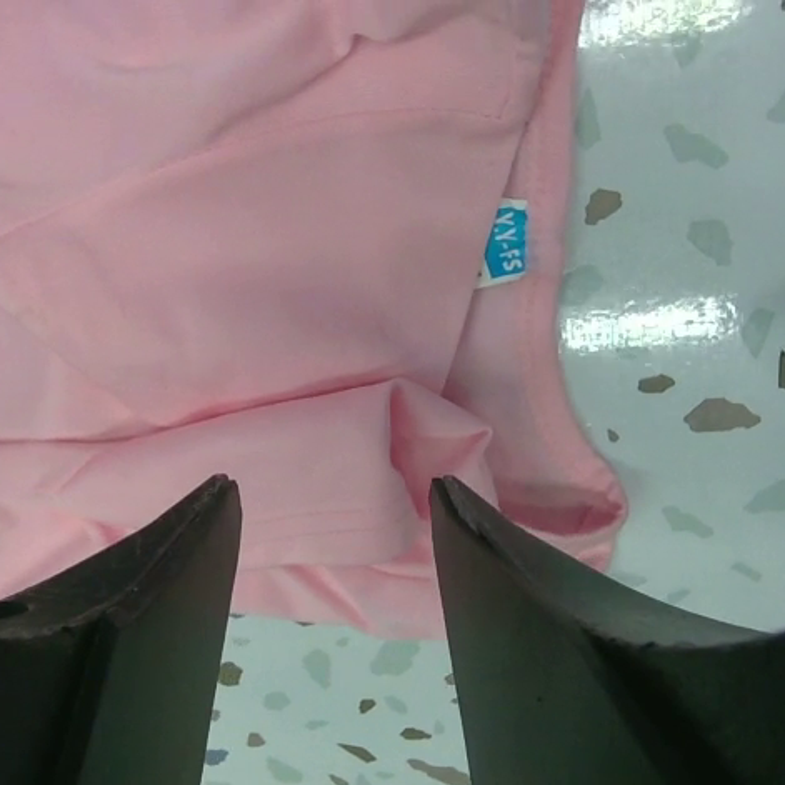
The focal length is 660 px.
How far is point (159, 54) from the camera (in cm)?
19.4
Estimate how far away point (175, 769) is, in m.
0.093
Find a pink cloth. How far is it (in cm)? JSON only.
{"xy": [127, 249], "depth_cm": 21.7}
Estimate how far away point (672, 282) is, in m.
0.190
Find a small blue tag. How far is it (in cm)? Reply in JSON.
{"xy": [509, 242], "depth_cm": 19.5}
